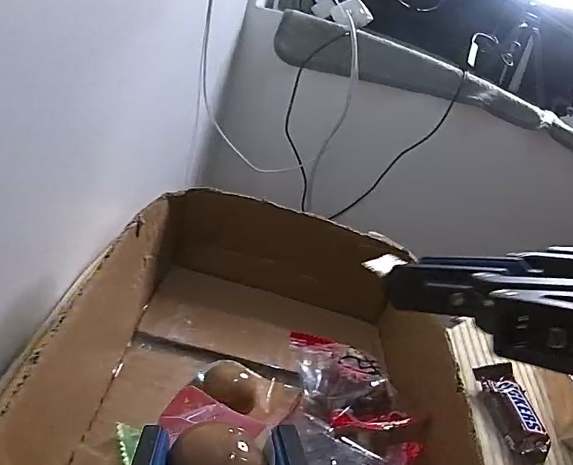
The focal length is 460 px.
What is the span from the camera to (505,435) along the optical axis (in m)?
0.26

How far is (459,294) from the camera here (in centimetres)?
15.4

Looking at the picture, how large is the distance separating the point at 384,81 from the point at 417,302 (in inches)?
20.67

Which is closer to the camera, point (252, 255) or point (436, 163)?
point (252, 255)

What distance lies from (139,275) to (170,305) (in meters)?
0.03

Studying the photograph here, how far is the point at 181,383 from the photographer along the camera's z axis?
0.22 m

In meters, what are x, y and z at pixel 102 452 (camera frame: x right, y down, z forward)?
(-0.079, 0.094, 0.170)

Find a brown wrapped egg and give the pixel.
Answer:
[216,461]

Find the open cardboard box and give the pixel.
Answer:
[266, 230]

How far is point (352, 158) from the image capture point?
67.9cm

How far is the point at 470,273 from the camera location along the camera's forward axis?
159mm

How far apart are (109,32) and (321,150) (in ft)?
1.52

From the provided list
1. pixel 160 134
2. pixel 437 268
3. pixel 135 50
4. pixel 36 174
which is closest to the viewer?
pixel 437 268

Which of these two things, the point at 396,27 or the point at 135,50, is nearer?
the point at 135,50

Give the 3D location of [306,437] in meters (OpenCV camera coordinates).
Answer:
(0.010, 0.084, 0.176)

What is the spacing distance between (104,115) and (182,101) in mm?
183

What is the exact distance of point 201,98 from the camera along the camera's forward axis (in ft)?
1.66

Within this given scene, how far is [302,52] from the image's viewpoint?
61.2cm

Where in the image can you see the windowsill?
[415, 59]

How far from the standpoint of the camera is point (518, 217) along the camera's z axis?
68.9 cm
